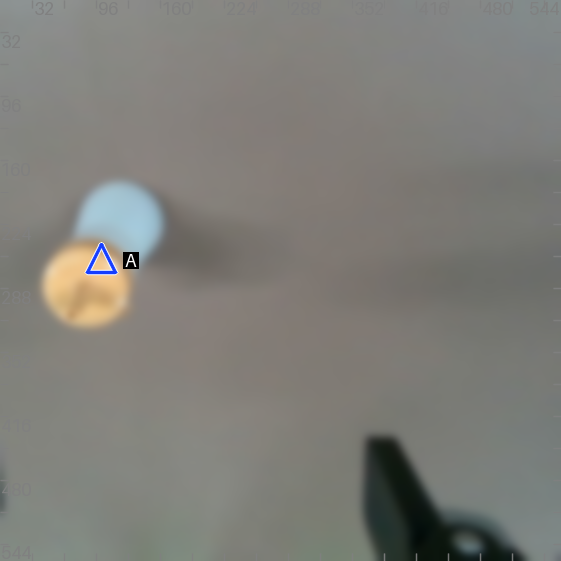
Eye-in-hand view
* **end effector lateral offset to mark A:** Left 0.063 m.
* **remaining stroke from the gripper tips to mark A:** 0.211 m.
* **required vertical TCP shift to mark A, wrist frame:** Up 0.015 m.
